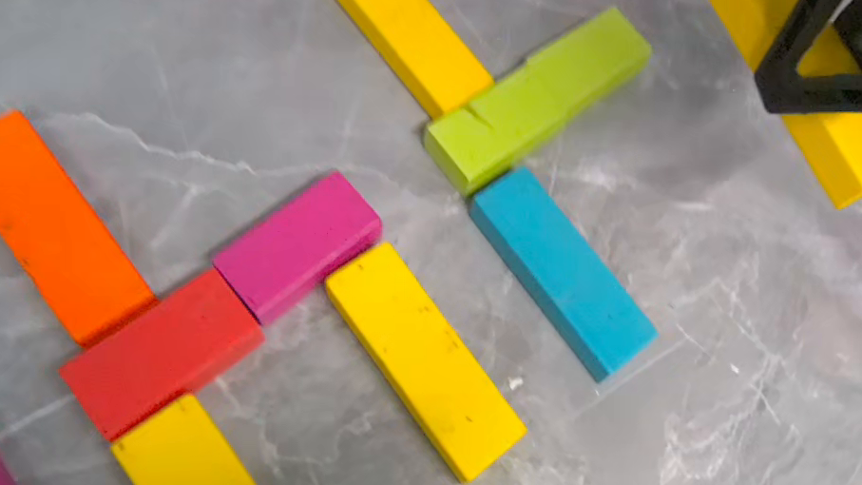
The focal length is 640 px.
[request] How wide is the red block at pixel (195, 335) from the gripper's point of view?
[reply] About 3.1 centimetres
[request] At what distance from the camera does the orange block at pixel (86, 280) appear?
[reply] About 22.9 centimetres
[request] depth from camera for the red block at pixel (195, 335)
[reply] About 22.9 centimetres
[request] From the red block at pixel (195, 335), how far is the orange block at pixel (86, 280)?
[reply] About 4.3 centimetres
